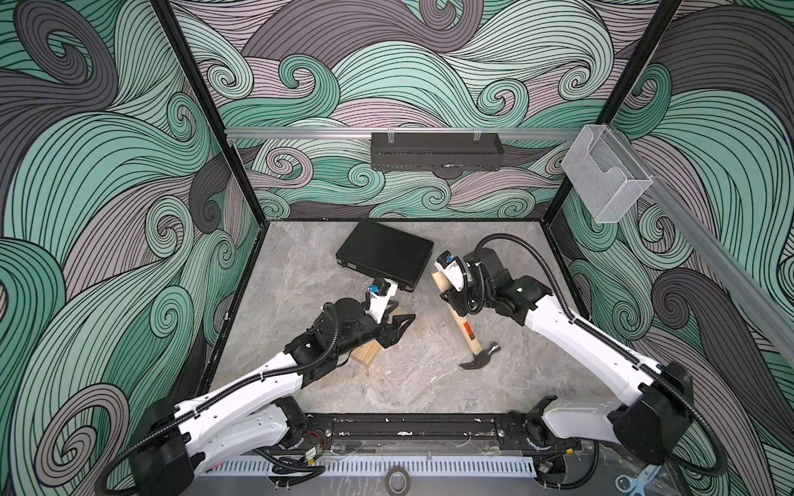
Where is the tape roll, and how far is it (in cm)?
(397, 477), 68.8 cm
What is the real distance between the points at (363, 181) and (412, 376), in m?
0.703
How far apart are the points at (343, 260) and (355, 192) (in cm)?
28.8
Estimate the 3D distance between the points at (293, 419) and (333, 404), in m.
0.176
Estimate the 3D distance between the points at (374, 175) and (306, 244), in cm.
37.0
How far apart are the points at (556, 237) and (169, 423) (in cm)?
131.0
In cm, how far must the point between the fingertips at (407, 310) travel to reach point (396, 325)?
8.8
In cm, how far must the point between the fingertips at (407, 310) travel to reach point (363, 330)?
14.1
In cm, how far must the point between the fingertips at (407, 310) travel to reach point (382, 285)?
14.3
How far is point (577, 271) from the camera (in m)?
1.087
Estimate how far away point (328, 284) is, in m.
1.047
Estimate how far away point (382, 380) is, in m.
0.832
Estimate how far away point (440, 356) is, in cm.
87.5
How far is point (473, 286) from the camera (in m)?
0.666
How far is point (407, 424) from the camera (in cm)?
76.6
